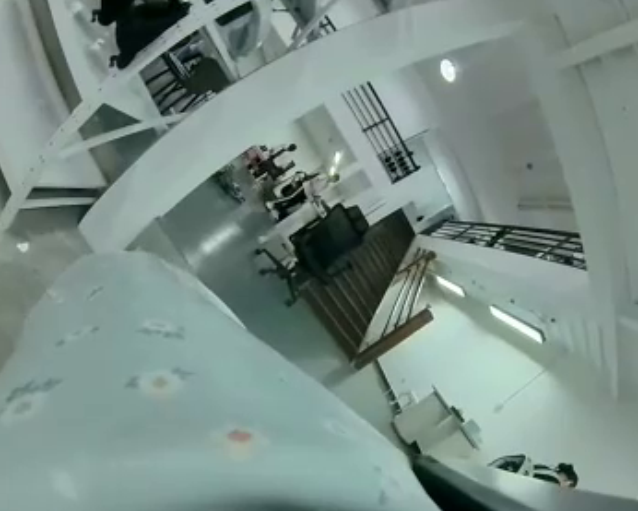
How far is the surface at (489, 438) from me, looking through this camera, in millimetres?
Depth: 2358 mm.

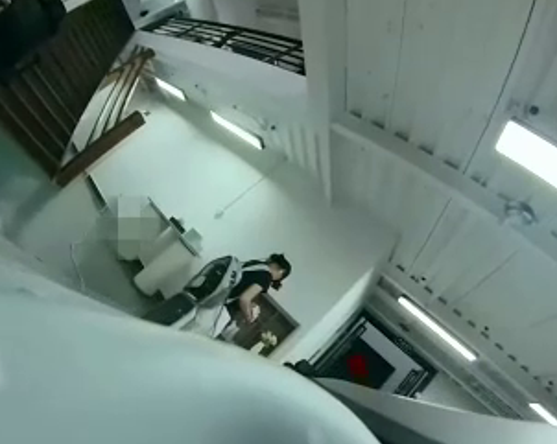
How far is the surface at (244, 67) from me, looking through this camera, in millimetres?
Depth: 3269 mm.

